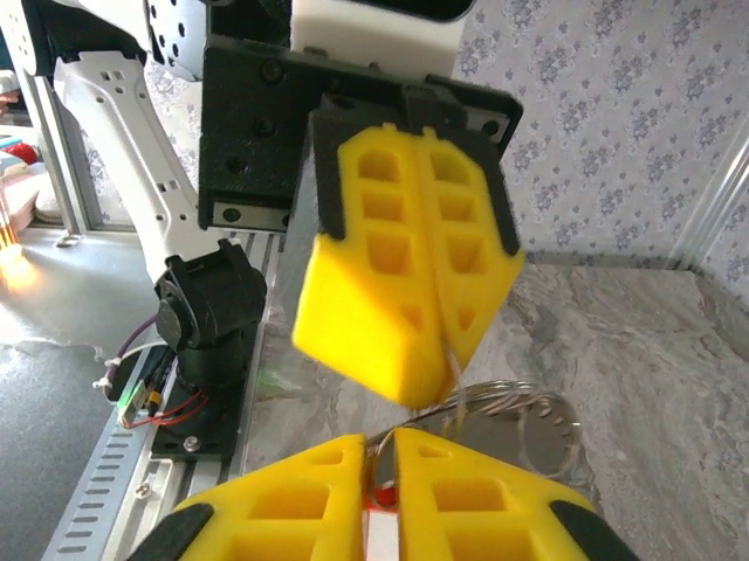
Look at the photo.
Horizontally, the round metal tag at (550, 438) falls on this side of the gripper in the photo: right
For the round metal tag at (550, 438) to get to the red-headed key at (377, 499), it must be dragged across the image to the left.
